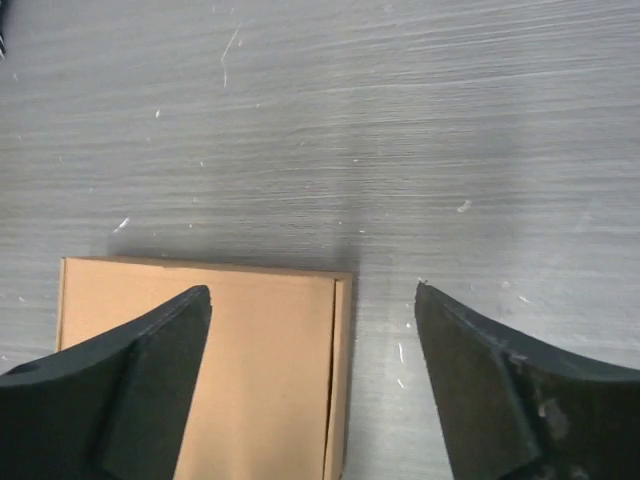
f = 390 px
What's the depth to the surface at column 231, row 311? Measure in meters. 0.314 m
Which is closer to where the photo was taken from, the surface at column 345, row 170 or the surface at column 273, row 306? the surface at column 273, row 306
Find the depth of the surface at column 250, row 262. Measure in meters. 0.378 m
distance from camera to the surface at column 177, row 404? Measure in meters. 0.116 m
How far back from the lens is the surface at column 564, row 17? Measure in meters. 0.312 m
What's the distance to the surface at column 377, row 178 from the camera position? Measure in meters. 0.349 m
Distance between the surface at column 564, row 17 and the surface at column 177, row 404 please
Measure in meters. 0.387 m
